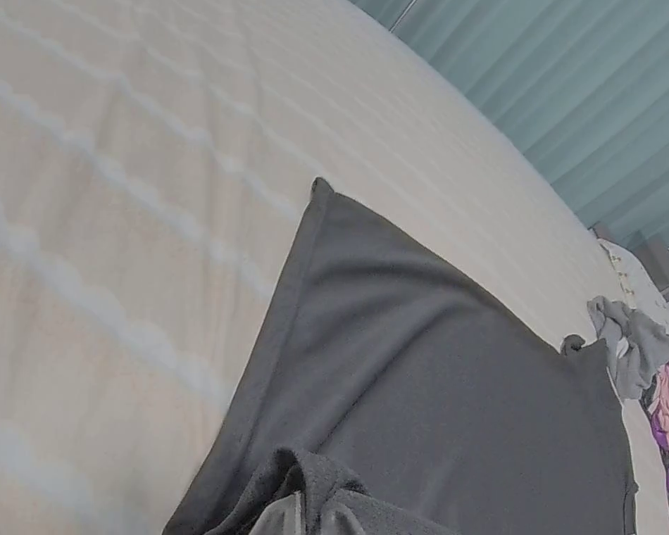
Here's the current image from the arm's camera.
Q1. how far away is point (x=437, y=222) from point (x=172, y=141)
(Unit: centimeters) Answer in JSON.
A1. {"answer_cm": 29.7}

Q2. how far away is point (x=45, y=89) from point (x=386, y=155)
(Unit: centimeters) Answer in JSON.
A2. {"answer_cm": 36.2}

Q3. how far away is point (x=245, y=465) from point (x=408, y=30)
(Unit: centimeters) Answer in JSON.
A3. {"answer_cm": 176.5}

Q4. What is the depth value of point (x=408, y=30), in centimeters? Answer in JSON.
A4. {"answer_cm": 146.0}

Q5. What distance separates point (x=45, y=89) from the camera, in centimeters? Answer in JSON.
A5. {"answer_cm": 20.8}

Q6. Which lies at the greater depth: point (x=386, y=155) or point (x=172, y=141)? Answer in JSON.
A6. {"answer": "point (x=386, y=155)"}

Q7. what depth is point (x=437, y=222) at
(Unit: centimeters) Answer in JSON.
A7. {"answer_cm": 42.5}

Q8. depth of point (x=570, y=411)
(Unit: centimeters) Answer in JSON.
A8. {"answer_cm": 37.3}

